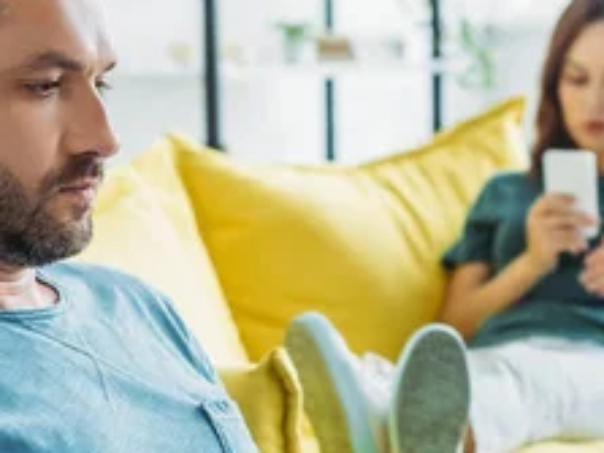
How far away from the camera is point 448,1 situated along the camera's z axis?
531cm

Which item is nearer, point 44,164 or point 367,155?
point 44,164

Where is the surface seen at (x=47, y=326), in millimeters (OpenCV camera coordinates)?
(-184, 72, 1505)

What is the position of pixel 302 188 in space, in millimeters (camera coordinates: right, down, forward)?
(0, -56, 3096)

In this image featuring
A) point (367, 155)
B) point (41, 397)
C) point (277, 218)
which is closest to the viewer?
point (41, 397)

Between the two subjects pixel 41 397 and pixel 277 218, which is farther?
pixel 277 218

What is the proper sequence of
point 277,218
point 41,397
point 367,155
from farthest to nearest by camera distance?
1. point 367,155
2. point 277,218
3. point 41,397

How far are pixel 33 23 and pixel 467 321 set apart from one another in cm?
175

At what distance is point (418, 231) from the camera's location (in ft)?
10.6

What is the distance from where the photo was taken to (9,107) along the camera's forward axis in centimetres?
146

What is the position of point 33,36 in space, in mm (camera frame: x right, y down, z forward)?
(-187, -132, 1465)

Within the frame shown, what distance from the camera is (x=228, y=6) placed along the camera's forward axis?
183 inches

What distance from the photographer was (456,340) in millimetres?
2492

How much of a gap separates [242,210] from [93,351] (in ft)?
4.85

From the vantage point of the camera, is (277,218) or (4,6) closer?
(4,6)

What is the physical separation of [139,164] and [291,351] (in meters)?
0.49

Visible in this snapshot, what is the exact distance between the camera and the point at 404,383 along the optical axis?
2471 mm

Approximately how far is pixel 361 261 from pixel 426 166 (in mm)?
302

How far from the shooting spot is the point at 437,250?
3.23 metres

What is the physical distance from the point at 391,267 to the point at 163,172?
0.41 metres

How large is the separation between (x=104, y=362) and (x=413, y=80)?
12.4ft

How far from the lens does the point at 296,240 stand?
9.93 ft

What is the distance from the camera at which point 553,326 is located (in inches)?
121
